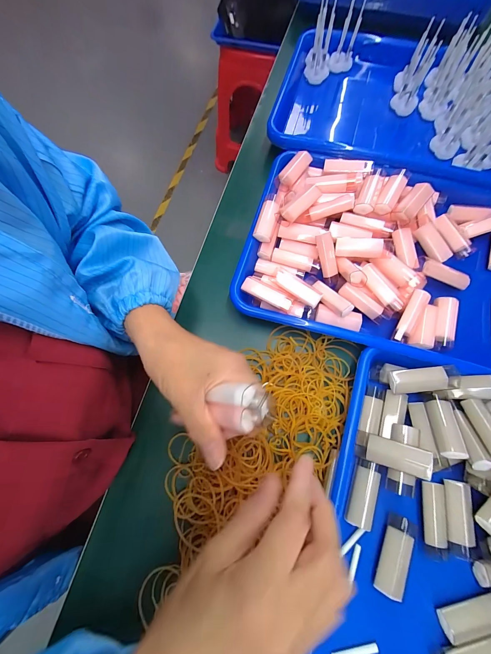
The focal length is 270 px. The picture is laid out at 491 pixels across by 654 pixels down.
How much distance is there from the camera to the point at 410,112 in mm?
403

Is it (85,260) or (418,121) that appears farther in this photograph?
(418,121)

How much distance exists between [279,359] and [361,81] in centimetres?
49.9

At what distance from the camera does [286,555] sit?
0.496 ft

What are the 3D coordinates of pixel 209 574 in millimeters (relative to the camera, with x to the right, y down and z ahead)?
(-22, 149, 161)

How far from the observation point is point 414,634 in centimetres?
22.4

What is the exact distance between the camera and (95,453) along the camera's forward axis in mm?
216

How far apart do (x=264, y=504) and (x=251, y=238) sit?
271 mm

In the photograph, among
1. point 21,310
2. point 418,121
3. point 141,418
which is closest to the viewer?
point 21,310

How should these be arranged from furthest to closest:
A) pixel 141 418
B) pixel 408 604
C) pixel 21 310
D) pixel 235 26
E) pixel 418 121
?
pixel 235 26, pixel 418 121, pixel 141 418, pixel 408 604, pixel 21 310

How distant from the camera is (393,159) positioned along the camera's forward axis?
1.133 ft

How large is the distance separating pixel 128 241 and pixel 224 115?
3.830ft

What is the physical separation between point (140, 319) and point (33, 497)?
0.140 meters

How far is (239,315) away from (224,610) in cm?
25.3

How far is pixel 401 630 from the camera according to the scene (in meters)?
0.225

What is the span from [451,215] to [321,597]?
1.369 ft

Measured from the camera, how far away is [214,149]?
1.308m

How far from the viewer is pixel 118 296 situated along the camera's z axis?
24.2 centimetres

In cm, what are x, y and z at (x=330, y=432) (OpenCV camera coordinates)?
(8.8, 10.9, 27.6)

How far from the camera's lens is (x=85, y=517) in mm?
274

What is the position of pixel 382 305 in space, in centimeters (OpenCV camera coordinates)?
(15.2, -2.3, 29.7)

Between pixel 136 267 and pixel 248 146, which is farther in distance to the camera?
pixel 248 146
